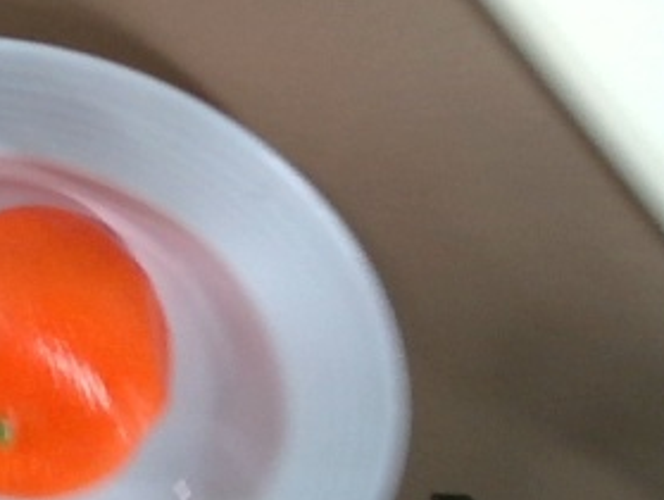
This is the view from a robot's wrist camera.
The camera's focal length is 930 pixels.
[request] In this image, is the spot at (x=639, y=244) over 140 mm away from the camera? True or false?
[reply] true
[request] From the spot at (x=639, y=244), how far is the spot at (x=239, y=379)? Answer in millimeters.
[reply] 119 mm
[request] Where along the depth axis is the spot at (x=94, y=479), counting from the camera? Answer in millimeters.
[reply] 231 mm
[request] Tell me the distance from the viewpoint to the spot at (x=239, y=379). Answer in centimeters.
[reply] 26.2 cm
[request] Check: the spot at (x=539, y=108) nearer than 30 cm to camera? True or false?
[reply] true
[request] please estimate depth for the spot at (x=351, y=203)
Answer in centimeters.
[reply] 25.6 cm
